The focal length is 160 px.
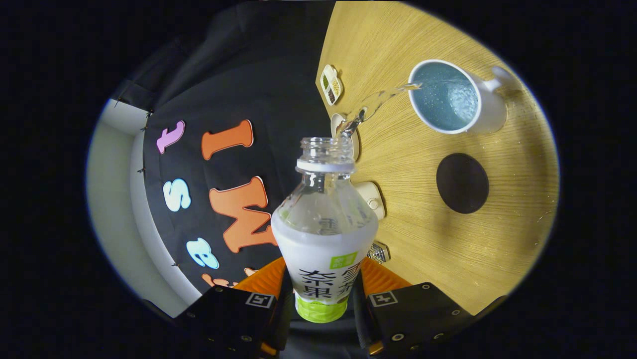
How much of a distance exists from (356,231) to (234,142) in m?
0.787

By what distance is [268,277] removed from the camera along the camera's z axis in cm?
9.7

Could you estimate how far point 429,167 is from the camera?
0.832 feet

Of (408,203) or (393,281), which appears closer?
(393,281)

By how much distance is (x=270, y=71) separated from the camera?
0.683 m

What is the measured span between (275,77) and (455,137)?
930 millimetres

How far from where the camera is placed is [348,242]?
75 mm

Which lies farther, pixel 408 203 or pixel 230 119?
pixel 230 119

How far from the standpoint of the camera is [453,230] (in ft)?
0.708

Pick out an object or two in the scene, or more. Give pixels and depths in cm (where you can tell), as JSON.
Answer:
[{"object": "wooden table", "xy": [423, 239], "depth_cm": 30.5}, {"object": "cup", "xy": [450, 97]}, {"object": "bottle", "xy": [324, 234], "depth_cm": 7.5}, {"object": "dark round coaster", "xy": [462, 183], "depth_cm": 18.5}]

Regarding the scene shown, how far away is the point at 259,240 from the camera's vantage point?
2.225 ft

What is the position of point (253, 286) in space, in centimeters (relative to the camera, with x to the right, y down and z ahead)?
(-4.7, 7.8, 8.3)

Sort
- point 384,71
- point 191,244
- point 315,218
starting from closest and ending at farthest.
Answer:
1. point 315,218
2. point 384,71
3. point 191,244

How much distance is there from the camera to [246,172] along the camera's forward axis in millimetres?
679

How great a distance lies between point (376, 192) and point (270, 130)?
0.567 m

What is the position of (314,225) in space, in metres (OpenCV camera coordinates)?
(-0.004, 0.022, 0.077)

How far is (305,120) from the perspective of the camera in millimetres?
715

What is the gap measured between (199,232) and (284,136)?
0.722 meters
